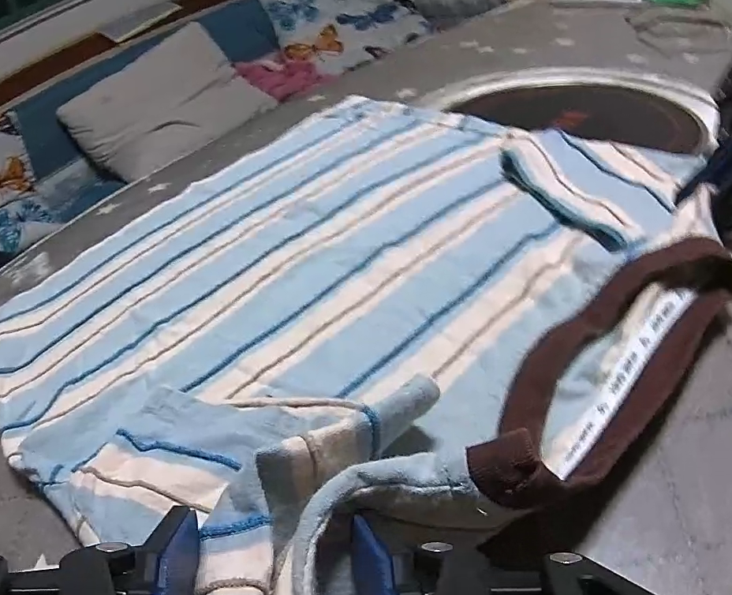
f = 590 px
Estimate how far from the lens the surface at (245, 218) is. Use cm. Close to 39.8cm.
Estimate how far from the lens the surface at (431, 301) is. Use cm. Close to 27.6cm.
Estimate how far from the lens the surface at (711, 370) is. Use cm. Close to 20.6cm.
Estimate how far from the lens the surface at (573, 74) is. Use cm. Close to 56.4cm.
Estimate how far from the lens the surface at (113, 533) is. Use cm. Close to 18.8cm.
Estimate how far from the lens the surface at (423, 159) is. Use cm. Close to 40.8cm.
